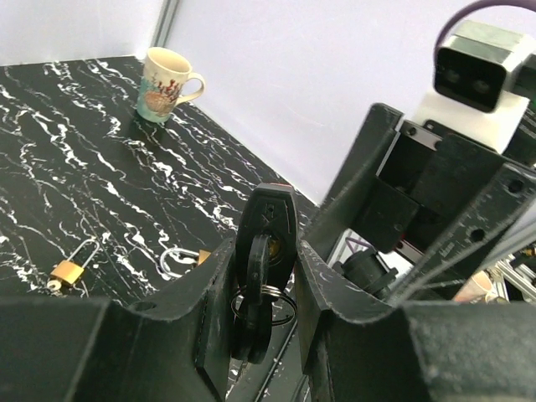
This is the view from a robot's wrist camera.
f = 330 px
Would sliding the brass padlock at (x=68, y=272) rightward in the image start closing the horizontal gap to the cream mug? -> yes
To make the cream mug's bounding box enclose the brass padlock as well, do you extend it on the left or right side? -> left
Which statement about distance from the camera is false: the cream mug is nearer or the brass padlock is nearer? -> the cream mug is nearer
